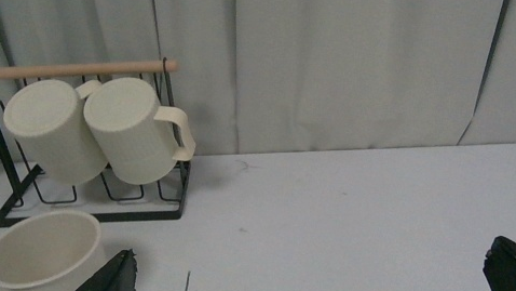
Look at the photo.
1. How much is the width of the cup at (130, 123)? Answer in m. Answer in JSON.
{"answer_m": 0.088}
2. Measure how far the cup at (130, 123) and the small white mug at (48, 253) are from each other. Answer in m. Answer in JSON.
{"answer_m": 0.147}
